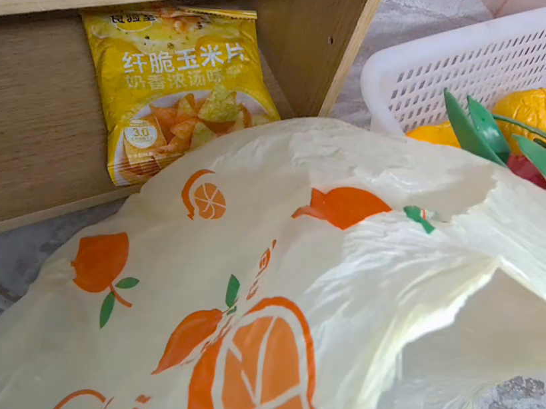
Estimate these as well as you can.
### depth check: the point at (351, 384) vs the point at (69, 140), which is farther
the point at (69, 140)

### please estimate depth for the point at (331, 276)
In inches, please.
around 5.0 inches

### When you look at this picture and think about how far things are from the camera, which would you say is nearer, the point at (115, 151) or the point at (309, 399)?
the point at (309, 399)

### I need to know which is nearer the camera, the point at (543, 94) or the point at (210, 374).
the point at (210, 374)

### How far is the point at (210, 374) away from the point at (351, 384)? In inches, please.
around 1.9 inches

### How distant is the point at (115, 151) from the point at (331, 276)? In inches, please.
around 9.3 inches

### Can you measure the point at (69, 140) to the point at (543, 94)? In inches, please.
around 16.3 inches

